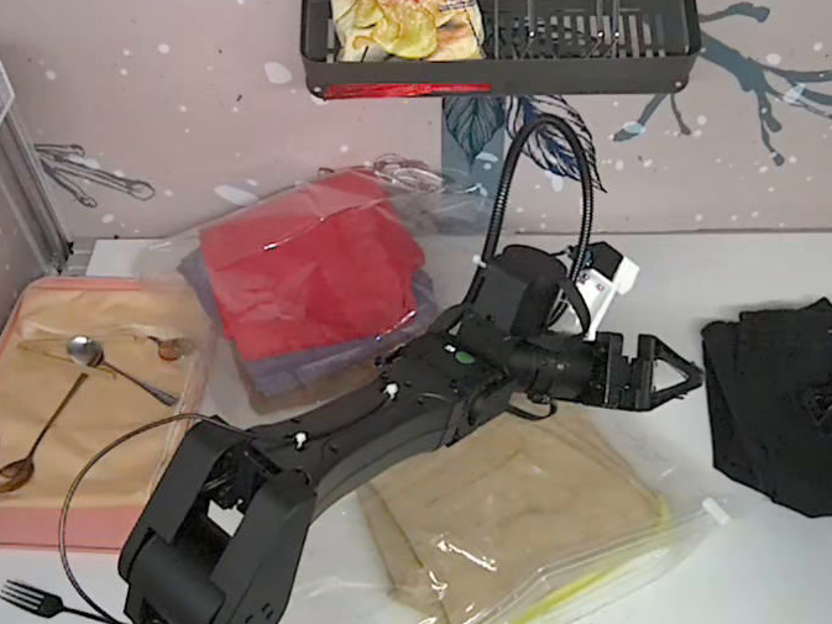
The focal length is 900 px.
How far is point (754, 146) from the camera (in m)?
1.20
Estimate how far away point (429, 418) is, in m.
0.65
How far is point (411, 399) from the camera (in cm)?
64.9
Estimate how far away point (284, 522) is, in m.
0.51
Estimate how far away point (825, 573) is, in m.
0.93
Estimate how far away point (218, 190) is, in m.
1.23
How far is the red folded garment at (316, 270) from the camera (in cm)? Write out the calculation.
True size ≈ 24.1 cm
Endpoints: (217, 301), (415, 238)
Apparent size = sqrt((415 - 217)^2 + (301 - 238)^2) = 208 px
Depth = focal length * true size / apparent size = 900 * 24.1 / 208 = 104.3 cm
